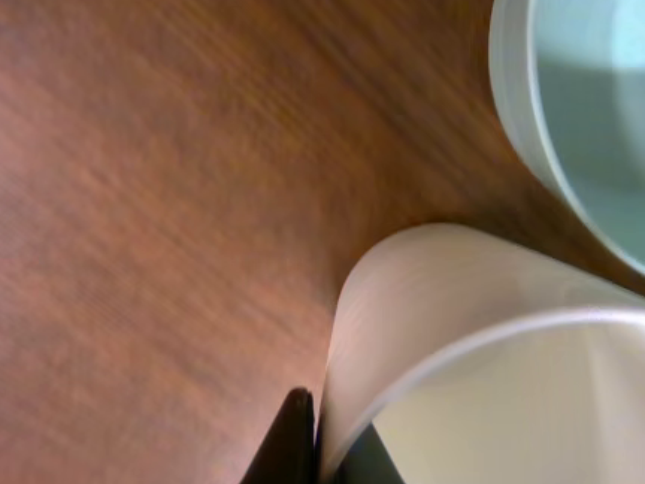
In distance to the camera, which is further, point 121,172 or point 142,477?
point 142,477

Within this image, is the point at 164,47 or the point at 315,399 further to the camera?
the point at 315,399

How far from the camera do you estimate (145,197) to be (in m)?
0.14

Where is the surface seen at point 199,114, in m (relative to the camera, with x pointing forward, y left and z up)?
(0.131, 0.033, 0.035)

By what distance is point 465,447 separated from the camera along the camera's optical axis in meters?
0.12

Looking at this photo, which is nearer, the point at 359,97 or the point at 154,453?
the point at 359,97

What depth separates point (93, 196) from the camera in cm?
13.5

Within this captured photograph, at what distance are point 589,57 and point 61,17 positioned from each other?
0.14 m

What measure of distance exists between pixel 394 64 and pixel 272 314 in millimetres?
80

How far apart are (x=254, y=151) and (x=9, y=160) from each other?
0.215 ft

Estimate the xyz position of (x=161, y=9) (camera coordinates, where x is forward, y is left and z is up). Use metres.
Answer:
(0.124, 0.041, 0.059)

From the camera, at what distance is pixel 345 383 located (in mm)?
83

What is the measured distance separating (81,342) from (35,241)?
3.3 centimetres

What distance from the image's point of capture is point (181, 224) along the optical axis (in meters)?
0.14

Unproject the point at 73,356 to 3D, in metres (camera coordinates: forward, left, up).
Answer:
(0.146, 0.075, -0.035)

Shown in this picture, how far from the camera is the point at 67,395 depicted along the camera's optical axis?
150mm

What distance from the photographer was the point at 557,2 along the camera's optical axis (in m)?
0.13

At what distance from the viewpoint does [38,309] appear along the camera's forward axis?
0.465ft

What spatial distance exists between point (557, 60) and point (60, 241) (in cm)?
14.9

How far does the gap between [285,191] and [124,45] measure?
2.22 inches

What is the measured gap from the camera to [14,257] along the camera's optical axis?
0.450 ft
